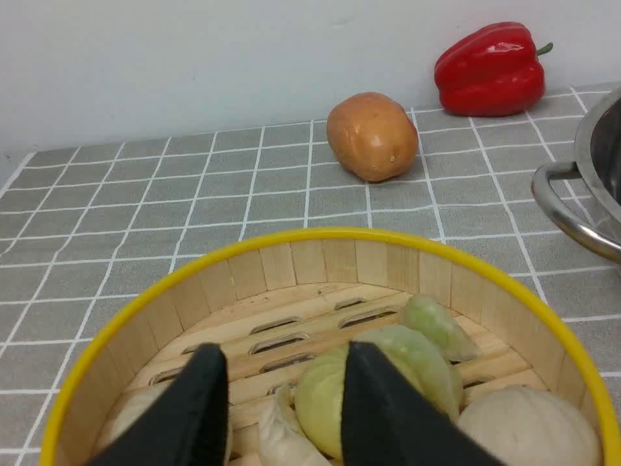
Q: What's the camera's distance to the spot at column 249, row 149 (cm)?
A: 53.8 cm
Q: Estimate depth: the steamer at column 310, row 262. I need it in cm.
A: 35.4 cm
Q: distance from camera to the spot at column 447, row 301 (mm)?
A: 331 mm
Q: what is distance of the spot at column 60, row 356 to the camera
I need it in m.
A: 0.341 m
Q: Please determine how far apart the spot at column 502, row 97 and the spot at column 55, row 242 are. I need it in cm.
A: 38.8 cm
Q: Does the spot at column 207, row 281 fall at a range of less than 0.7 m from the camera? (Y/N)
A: Y
